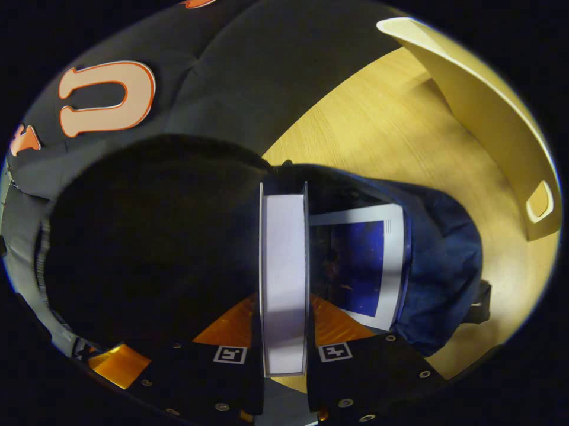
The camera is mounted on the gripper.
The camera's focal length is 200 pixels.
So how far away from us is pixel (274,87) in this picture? 0.322 m or so.
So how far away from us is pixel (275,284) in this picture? 0.120 m or so.
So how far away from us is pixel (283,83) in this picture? 0.321 m or so.
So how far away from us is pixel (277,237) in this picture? 0.132 m or so.
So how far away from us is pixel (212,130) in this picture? 0.362 m or so.
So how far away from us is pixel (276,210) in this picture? 0.139 m or so.
